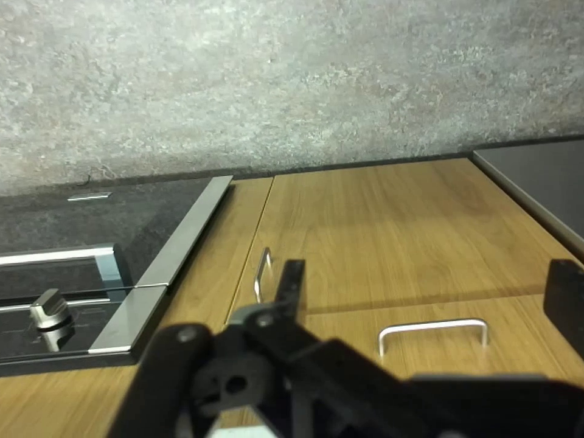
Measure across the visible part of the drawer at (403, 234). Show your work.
True size ≈ 45.3 cm
Endpoints: (251, 248), (536, 223)
Size in the image = √((536 − 251)² + (248 − 223)²) = 286 px
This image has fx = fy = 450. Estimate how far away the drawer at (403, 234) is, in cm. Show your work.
Distance from the camera = focal length × true size / size in the image = 450 × 45.3 / 286 = 71.3 cm
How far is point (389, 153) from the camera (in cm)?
121.0
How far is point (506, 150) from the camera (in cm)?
103.5
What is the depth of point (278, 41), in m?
1.088
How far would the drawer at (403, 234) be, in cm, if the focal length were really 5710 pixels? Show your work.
Distance from the camera = focal length × true size / size in the image = 5710 × 45.3 / 286 = 904.4 cm
